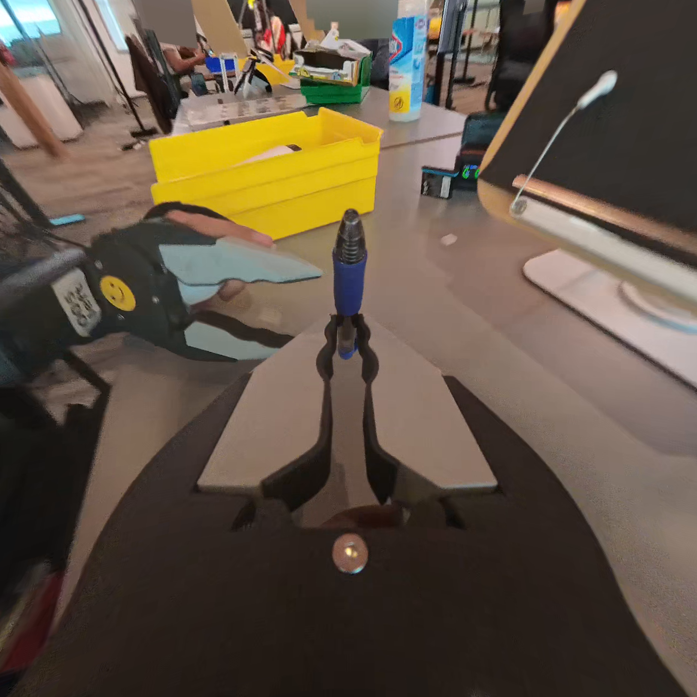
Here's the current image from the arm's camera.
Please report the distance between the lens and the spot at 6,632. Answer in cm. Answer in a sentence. The camera depth at the spot at 6,632 is 20.5 centimeters.
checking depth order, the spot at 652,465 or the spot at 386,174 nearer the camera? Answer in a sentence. The spot at 652,465 and the spot at 386,174 differ in depth, and the closer of them is the spot at 652,465.
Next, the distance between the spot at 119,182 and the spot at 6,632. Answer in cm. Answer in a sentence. The spot at 119,182 and the spot at 6,632 sit about 399.2 centimeters from each other.
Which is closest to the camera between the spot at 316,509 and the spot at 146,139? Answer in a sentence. In the depth comparison of the spot at 316,509 and the spot at 146,139, the closer one is the spot at 316,509.
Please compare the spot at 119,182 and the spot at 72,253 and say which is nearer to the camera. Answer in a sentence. Comparing the spot at 119,182 and the spot at 72,253, the smaller distance from the camera belongs to the spot at 72,253.
